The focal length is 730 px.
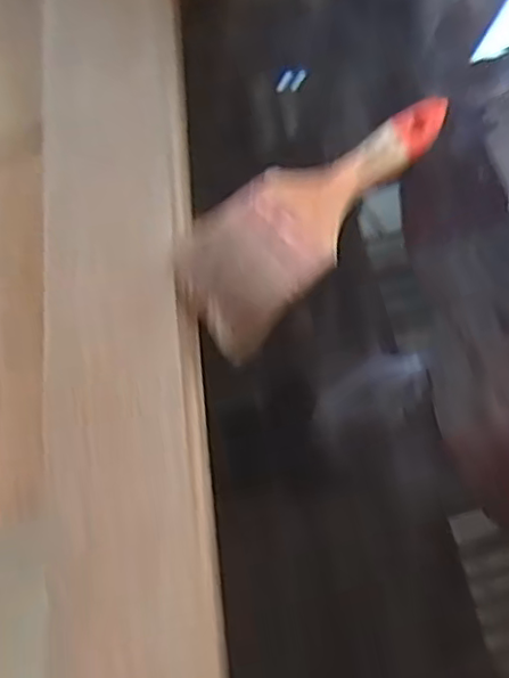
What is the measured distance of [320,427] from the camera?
2.505ft

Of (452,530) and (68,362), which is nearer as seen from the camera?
(68,362)

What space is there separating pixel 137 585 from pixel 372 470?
0.346m

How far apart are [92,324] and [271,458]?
359 mm

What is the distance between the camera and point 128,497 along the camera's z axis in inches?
16.87

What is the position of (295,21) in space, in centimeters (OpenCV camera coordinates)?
(2.7, -21.8, 47.2)

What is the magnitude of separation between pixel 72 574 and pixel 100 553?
0.018 metres

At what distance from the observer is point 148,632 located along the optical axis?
1.358 ft

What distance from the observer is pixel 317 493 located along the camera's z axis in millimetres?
709

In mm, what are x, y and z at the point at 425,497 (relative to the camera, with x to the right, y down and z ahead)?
(158, 142, 691)

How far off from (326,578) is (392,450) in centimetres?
13.4

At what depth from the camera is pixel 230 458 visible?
0.740 meters

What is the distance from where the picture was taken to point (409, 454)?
2.366 ft

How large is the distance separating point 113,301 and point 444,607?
0.404 meters

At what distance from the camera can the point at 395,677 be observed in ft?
1.988

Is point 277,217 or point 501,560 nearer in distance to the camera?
point 277,217

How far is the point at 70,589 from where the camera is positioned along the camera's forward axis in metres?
0.424

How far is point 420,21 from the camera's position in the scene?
0.483 meters

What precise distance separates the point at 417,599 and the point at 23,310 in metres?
0.418

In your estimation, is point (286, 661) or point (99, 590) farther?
point (286, 661)

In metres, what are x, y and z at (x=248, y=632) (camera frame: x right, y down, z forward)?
(-0.002, 0.232, 0.637)
